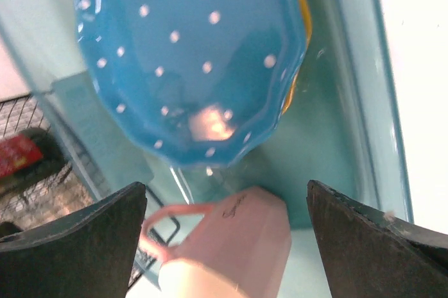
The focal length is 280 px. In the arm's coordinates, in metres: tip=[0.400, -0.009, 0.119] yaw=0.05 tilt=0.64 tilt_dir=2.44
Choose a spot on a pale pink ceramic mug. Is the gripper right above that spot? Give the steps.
Pale pink ceramic mug: at (241, 243)
Spot straight below the gripper: (286, 125)
Gap right in the picture ≈ 0.001 m
Gap up in the picture ≈ -0.059 m
Picture right, in the arm's axes = (cos(yaw), sin(yaw)) = (cos(0.05), sin(0.05)) = (0.999, 0.050)
Picture up, in the arm's axes = (-sin(yaw), cos(yaw)) = (-0.050, 0.999)
Move = gap right × picture right + gap up × picture up = 0.001 × (0.999, 0.050) + (-0.059) × (-0.050, 0.999) = (0.004, -0.059) m
Goal = tip + move = (0.400, -0.009) + (0.004, -0.059) = (0.404, -0.068) m
Distance to move = √(0.004² + (-0.059)²) = 0.059 m
Lined up (within 0.02 m)? 0.059 ≥ 0.02, so no
